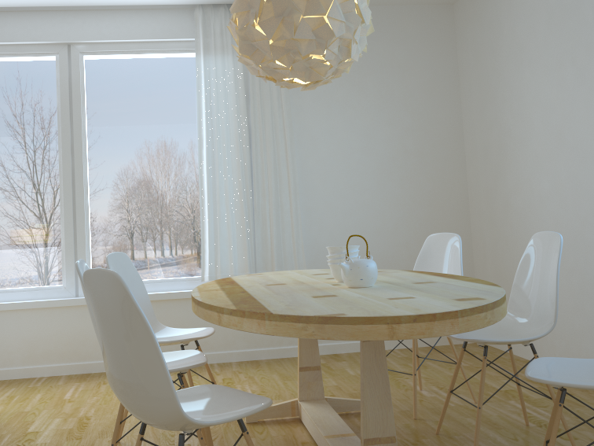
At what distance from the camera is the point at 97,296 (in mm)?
1959

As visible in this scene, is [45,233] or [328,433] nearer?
[328,433]

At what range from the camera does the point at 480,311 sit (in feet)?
6.87

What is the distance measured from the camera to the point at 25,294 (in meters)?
5.07

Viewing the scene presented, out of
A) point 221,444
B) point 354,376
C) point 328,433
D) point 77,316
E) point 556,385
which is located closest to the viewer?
point 556,385

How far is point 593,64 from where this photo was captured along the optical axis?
3.85m

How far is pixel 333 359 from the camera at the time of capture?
5197mm

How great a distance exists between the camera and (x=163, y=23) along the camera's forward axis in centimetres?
520

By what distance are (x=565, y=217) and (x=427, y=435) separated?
5.64 ft

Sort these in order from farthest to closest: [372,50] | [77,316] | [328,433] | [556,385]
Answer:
1. [372,50]
2. [77,316]
3. [328,433]
4. [556,385]

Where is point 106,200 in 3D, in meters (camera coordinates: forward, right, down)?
(5.21, -1.44, -0.17)

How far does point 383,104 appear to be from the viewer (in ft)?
18.0

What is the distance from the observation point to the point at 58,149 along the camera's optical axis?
5.14 meters

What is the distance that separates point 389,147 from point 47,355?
3.01 m

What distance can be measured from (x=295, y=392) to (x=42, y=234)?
2.28 meters

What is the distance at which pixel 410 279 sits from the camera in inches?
121

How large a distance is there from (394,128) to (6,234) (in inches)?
121

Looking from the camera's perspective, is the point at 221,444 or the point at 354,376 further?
the point at 354,376

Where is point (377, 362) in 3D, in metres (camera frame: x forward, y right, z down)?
(2.42, 0.27, 0.47)

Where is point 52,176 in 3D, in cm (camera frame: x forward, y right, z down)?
(515, -184, -35)

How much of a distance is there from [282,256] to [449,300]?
307 centimetres

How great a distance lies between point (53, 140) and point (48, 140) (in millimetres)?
34
